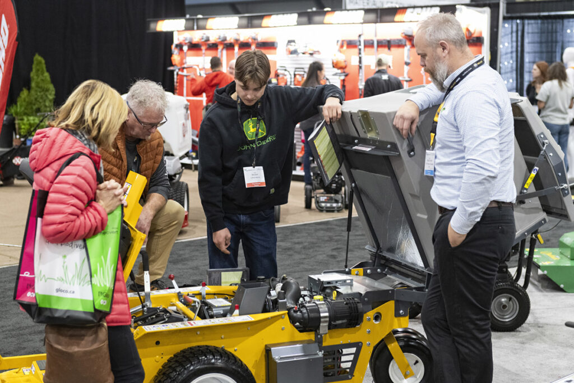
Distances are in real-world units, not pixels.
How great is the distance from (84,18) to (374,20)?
301 inches

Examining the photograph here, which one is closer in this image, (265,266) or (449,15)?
(449,15)

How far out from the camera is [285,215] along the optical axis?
25.8 ft

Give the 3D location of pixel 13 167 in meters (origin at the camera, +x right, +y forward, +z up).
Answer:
(-4.09, 10.01, 0.35)

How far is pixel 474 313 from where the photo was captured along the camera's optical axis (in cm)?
245

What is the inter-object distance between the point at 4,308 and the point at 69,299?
2.72 m

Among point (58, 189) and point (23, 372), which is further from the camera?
point (23, 372)

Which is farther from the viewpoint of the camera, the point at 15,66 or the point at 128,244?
the point at 15,66

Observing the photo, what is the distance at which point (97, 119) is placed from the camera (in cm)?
216

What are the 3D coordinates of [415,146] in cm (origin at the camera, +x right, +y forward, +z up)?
(56, 293, 20)

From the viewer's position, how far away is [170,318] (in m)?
2.94

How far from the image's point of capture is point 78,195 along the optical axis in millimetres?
2070

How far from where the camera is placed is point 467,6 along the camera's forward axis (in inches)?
346

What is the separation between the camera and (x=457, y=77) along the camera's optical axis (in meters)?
2.41

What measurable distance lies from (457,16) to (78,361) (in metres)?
7.80

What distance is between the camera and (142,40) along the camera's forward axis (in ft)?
50.4

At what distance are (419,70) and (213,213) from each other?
7169mm

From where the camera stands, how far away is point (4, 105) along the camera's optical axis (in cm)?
276

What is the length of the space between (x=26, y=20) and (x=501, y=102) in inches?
526

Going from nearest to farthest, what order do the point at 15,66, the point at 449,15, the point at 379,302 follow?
the point at 449,15, the point at 379,302, the point at 15,66

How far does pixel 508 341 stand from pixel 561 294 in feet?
3.88

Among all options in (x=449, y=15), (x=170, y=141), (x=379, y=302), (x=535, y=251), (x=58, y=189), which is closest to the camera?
(x=58, y=189)

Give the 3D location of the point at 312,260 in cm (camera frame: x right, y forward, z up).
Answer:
(22, 579, -60)
